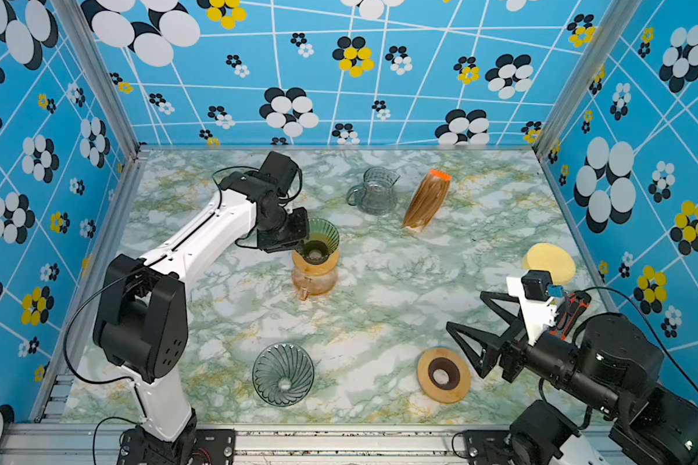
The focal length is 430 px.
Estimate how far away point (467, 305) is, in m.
0.929
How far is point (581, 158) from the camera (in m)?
1.087
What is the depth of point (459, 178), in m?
1.155
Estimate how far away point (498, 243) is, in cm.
102.6
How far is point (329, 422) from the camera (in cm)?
78.8
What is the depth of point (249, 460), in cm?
74.9
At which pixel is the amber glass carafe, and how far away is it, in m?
(306, 285), 0.961 m
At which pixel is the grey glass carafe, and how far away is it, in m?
(376, 194), 1.035 m
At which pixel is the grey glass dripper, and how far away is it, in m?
(282, 374), 0.821 m
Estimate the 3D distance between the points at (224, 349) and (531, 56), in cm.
98.0
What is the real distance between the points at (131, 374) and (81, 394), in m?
0.413
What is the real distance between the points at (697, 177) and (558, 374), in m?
0.499
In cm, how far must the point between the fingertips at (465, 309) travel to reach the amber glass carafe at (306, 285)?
39.8
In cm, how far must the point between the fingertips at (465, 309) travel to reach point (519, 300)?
11.0
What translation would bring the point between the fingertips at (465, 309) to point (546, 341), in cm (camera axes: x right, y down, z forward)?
7.1, 1.4, -9.3
